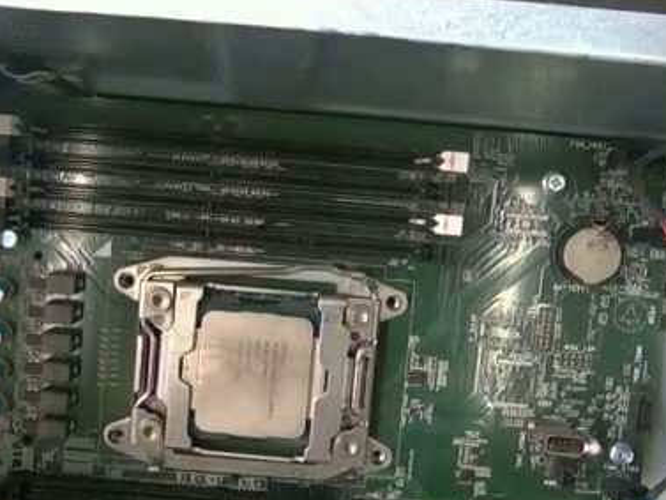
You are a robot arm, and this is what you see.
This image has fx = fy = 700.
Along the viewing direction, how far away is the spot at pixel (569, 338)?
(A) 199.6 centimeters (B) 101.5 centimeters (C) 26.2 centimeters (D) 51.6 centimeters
C
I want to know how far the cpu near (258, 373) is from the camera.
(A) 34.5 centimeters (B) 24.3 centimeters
B
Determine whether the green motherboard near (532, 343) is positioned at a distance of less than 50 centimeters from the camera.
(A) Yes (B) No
A
